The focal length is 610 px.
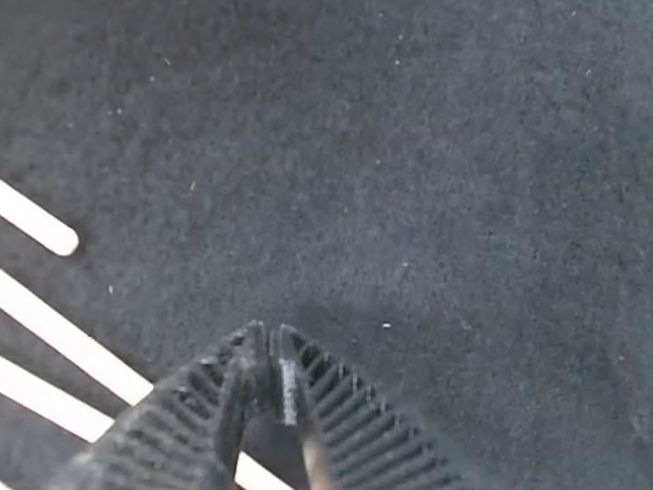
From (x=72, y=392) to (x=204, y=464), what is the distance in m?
0.07

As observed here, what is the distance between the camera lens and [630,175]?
6.75 inches

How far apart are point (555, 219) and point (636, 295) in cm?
3.1

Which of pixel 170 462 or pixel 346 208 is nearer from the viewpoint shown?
pixel 170 462

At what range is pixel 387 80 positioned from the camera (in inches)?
6.46

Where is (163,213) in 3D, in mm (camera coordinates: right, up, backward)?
(-40, 8, -151)

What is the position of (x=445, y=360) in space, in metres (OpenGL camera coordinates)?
(0.031, -0.030, -0.158)

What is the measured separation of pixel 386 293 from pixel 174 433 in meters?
0.07

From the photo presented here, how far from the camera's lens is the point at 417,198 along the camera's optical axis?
0.530 ft

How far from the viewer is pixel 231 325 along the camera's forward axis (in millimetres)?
150

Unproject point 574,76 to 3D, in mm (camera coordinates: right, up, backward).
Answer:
(70, 47, -172)

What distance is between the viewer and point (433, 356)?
157mm

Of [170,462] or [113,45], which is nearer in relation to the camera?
[170,462]

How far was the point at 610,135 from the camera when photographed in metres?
0.17

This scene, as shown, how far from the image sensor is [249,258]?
0.15 meters

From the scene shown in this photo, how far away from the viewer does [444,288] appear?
16.0 centimetres

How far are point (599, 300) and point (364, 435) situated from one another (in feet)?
0.32

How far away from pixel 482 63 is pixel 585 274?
2.54 inches

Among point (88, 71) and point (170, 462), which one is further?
point (88, 71)

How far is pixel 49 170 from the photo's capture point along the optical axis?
0.486 feet

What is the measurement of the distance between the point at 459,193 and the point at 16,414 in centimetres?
12.1
